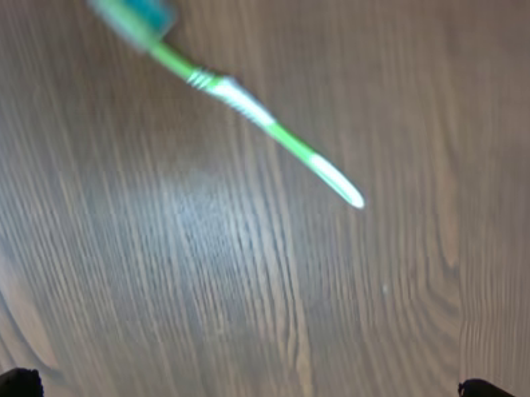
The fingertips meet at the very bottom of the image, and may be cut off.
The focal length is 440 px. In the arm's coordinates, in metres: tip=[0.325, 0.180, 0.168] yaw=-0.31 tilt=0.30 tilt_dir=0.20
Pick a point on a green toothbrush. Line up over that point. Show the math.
Green toothbrush: at (139, 19)
Going straight down, the gripper lands at: (166, 211)
Offset right in the image ≈ -0.010 m
Offset up in the image ≈ 0.102 m
Image right, in the arm's axes = (cos(yaw), sin(yaw)) = (cos(-0.31), sin(-0.31)) = (0.952, -0.305)
Image up, in the arm's axes = (-sin(yaw), cos(yaw)) = (0.305, 0.952)
Move = offset right × image right + offset up × image up = -0.010 × (0.952, -0.305) + 0.102 × (0.305, 0.952) = (0.022, 0.100) m
Target = tip + move = (0.325, 0.180) + (0.022, 0.100) = (0.347, 0.280) m
Length of the move = √(0.022² + 0.100²) = 0.102 m
Lined up before moving (within 0.02 m)? 0.102 ≥ 0.02, so no
